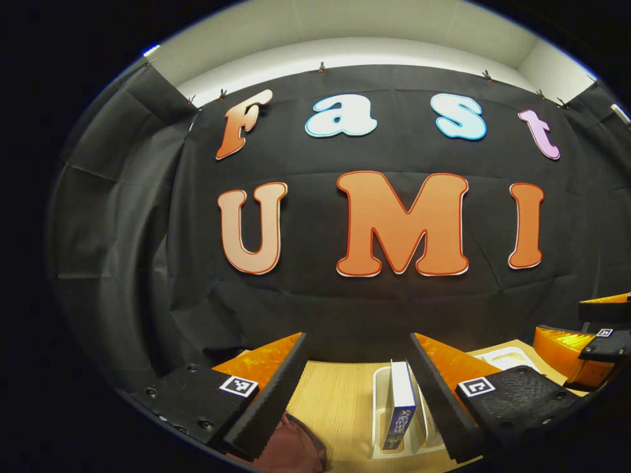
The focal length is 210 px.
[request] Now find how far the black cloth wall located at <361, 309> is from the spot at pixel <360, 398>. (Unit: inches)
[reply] 12.2 in
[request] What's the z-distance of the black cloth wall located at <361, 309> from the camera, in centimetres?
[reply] 54.8 cm
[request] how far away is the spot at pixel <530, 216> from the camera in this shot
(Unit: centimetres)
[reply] 34.4 cm
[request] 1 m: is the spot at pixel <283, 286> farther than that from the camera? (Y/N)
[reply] N
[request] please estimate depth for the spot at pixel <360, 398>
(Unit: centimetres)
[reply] 40.6 cm
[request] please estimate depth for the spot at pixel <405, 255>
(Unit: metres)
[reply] 0.509 m
